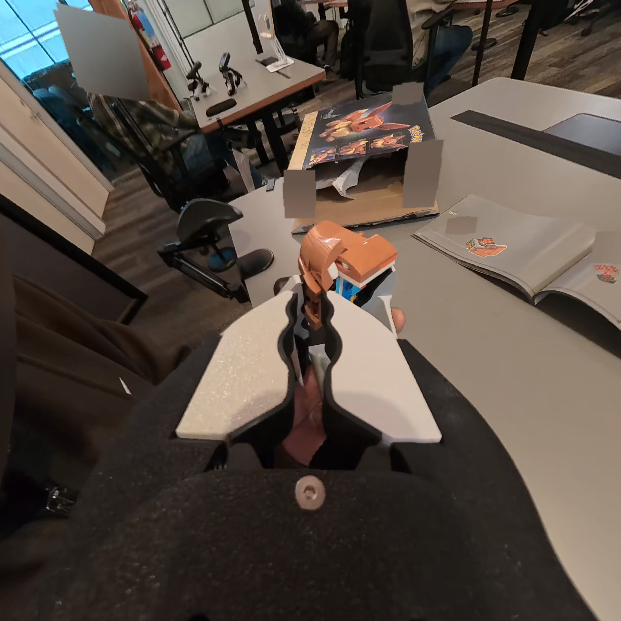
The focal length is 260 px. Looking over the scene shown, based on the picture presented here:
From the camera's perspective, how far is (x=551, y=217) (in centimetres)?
36.5

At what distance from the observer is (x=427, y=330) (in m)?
0.320

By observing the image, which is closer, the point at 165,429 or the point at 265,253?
the point at 165,429

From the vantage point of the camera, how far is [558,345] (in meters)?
0.272

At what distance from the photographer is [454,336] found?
0.306 m

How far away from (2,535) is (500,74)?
373.4 centimetres

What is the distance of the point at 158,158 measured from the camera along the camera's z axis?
1630mm

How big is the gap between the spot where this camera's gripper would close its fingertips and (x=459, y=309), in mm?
258

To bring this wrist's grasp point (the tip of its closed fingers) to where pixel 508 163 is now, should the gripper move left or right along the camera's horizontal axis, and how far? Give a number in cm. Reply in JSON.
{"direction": "right", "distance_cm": 34.4}

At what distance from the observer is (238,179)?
252.2 centimetres

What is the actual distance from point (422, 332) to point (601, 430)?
0.167 m

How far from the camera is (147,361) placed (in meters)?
0.334

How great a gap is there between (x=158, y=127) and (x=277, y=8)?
253.8cm

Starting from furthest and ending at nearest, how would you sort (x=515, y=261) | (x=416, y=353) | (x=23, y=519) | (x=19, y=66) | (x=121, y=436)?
(x=19, y=66)
(x=515, y=261)
(x=23, y=519)
(x=416, y=353)
(x=121, y=436)

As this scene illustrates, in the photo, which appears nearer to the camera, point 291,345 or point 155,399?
point 155,399

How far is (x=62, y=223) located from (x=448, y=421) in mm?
3335

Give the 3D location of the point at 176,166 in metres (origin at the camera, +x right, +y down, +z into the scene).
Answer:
(-0.877, -0.941, 1.701)

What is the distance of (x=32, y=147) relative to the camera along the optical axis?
239.9cm

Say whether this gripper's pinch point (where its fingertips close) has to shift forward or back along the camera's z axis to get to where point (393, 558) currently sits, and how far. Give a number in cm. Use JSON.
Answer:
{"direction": "back", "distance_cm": 10.2}

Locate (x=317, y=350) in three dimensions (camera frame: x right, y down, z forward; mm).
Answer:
(6, 34, 224)

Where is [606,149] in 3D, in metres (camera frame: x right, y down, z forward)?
(0.467, -0.254, 0.412)

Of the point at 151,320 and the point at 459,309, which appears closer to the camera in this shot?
the point at 459,309

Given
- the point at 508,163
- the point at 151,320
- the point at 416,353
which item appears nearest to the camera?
the point at 416,353

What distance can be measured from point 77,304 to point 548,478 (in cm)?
73.7

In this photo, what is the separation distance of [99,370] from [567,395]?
42.9cm

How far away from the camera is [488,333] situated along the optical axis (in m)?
0.298

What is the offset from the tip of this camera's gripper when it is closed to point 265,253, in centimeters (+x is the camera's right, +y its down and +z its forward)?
(-8.2, -9.7, 33.2)
